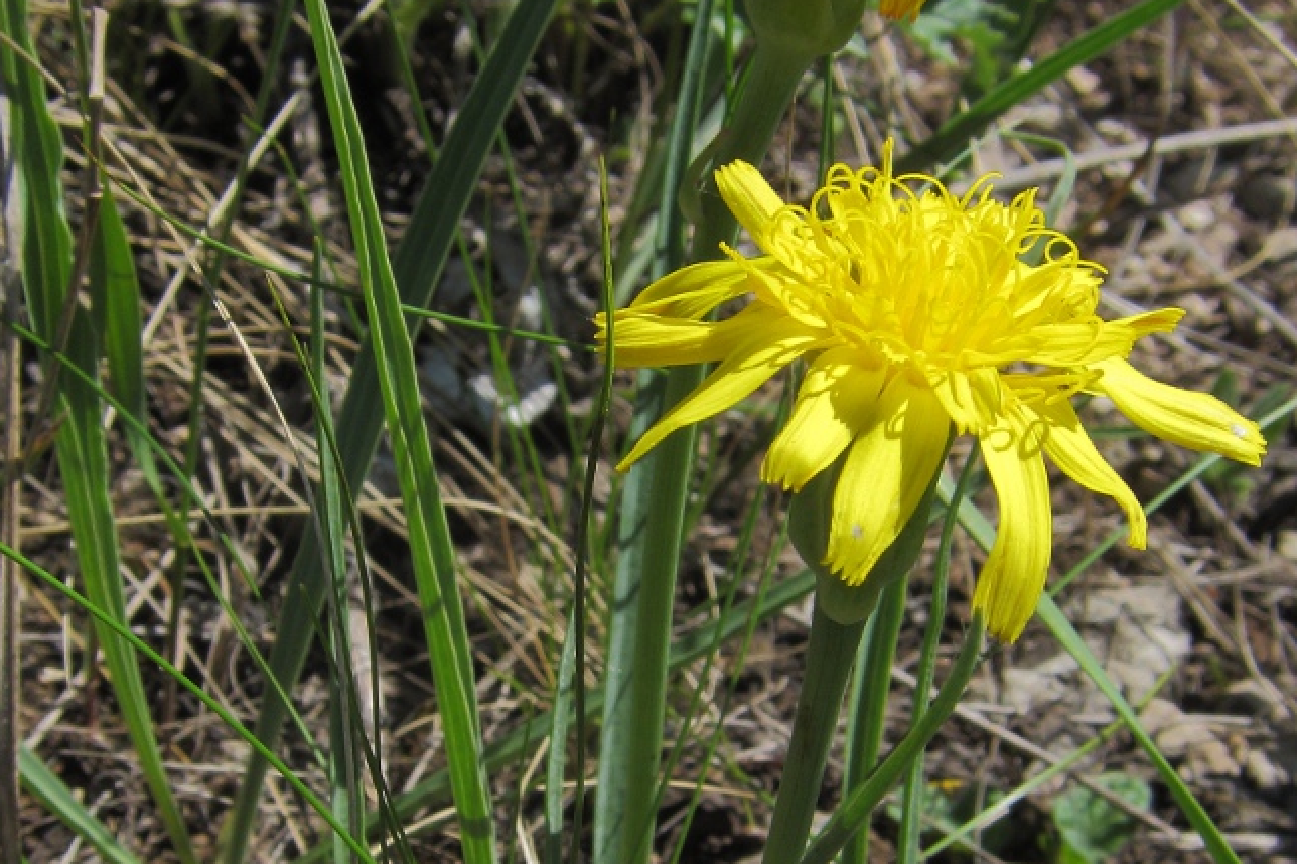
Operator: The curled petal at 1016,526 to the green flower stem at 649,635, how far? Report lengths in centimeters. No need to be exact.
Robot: Best guess: 4 centimeters.
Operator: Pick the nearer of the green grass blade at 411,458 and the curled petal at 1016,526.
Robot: Going with the curled petal.
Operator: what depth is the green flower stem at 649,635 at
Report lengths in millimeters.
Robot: I'd estimate 157 millimeters.
